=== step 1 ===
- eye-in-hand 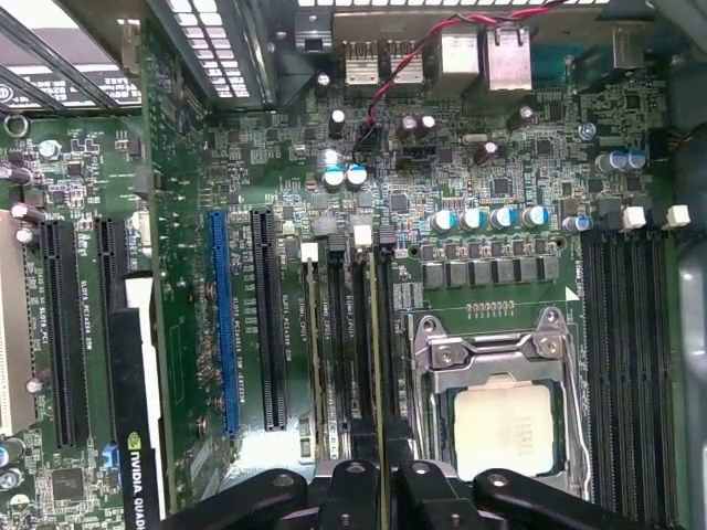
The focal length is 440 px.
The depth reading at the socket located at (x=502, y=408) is 19 centimeters.
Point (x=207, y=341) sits 15 centimeters from the camera.
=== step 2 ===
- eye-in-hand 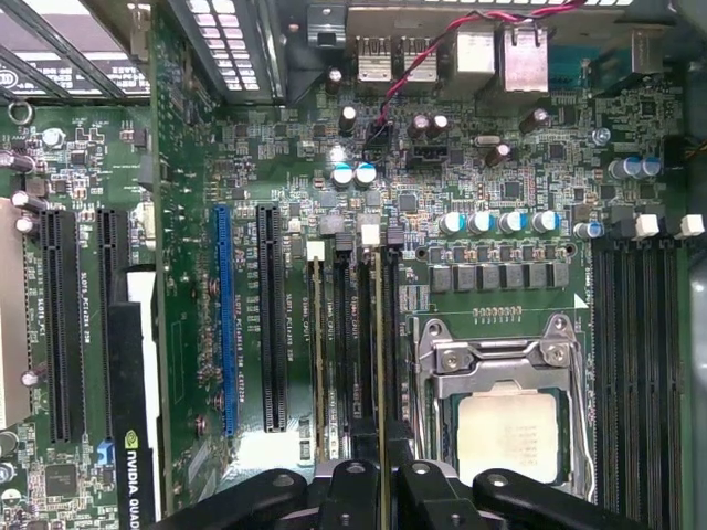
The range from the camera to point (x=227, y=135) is 18 centimeters.
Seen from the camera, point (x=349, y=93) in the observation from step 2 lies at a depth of 18 centimeters.
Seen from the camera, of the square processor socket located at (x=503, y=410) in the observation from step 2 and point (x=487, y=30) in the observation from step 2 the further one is the square processor socket located at (x=503, y=410) in the observation from step 2.
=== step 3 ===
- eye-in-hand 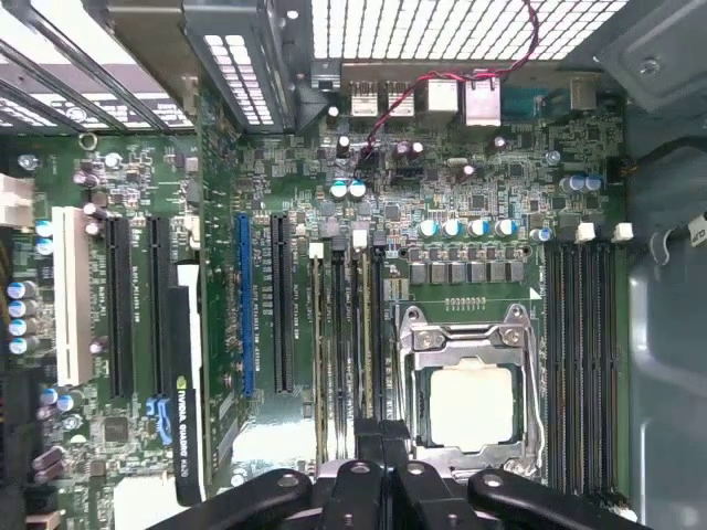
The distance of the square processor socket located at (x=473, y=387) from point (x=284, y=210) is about 13 centimeters.
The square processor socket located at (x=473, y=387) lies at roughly 22 centimeters from the camera.
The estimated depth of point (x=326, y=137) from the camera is 23 centimeters.
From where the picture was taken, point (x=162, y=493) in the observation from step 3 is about 21 centimeters away.
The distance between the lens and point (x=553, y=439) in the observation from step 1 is 19 centimeters.
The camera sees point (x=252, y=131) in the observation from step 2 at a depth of 18 centimeters.
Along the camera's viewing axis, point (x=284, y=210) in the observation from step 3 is 23 centimeters out.
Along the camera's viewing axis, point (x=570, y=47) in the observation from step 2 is 17 centimeters out.
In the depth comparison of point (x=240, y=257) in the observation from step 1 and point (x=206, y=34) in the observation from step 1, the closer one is point (x=206, y=34) in the observation from step 1.
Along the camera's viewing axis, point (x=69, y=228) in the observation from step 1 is 17 centimeters out.
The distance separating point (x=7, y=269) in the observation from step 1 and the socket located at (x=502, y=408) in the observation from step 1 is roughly 21 centimeters.
